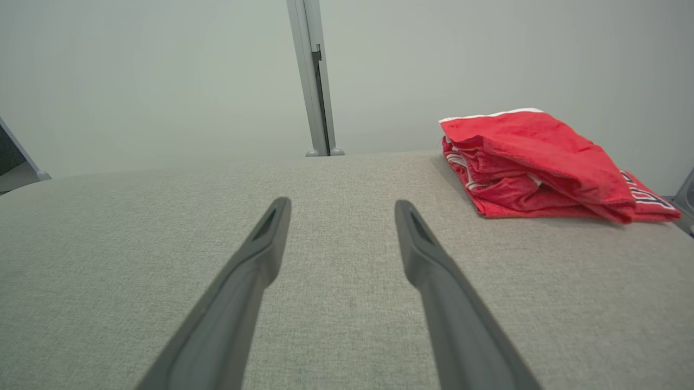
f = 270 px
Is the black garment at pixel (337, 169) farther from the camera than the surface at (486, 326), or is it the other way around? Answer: not in frame
Find the distance between the garment at pixel (542, 163) and the camera. Round it. Answer: 24 cm
distance the surface at (466, 64) and the surface at (394, 344)
Round it. Answer: 61 cm
Need depth of the surface at (155, 84) from the camera. Round it. Answer: 68 cm
